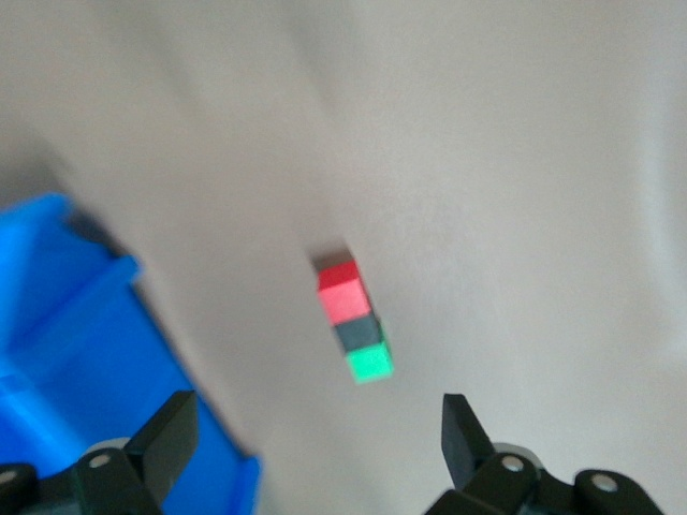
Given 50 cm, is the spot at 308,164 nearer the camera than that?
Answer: Yes
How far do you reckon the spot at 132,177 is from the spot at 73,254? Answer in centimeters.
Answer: 7.7 cm
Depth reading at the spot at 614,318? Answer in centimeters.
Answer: 38.3 cm
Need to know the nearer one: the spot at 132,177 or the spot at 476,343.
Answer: The spot at 132,177
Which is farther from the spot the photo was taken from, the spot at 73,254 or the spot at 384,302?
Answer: The spot at 384,302
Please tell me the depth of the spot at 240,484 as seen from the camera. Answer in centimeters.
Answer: 42.8 cm
